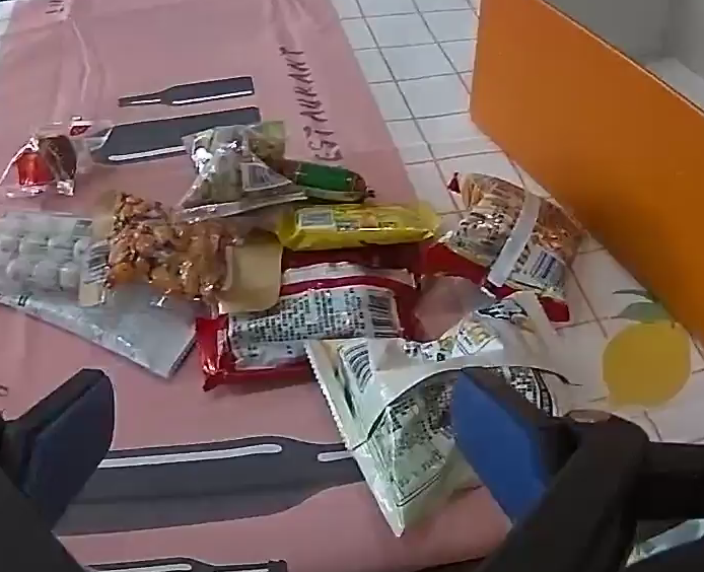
Point (428, 469) is at a depth of 12.1 inches.
Point (346, 378) is at a depth of 13.5 inches.
Point (649, 96) is at a depth of 14.1 inches.
Point (253, 385) is at a depth of 14.7 inches.
Point (616, 91) is at a depth of 14.9 inches.
Point (676, 67) is at a depth of 22.6 inches.
The camera sees point (480, 139) at a depth of 20.1 inches.
The distance of point (480, 139) from point (346, 378) is about 9.4 inches.
